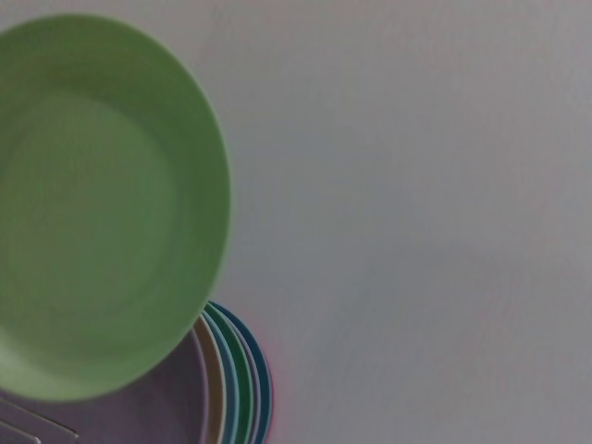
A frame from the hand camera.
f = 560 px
Query: What depth would a depth sensor at the camera report for the point at (432,293), in centimeters? Reply in plain English.
Result: Somewhere near 51.6 cm.
Query: What's the camera's distance to the point at (487,329), in centimeters? Reply in plain English.
Result: I'd say 50.0 cm.
Query: Now find how far the point at (547,178) is from the point at (432,293). Answer in centimeters. Reply in plain English.
Result: Close to 14.6 cm.
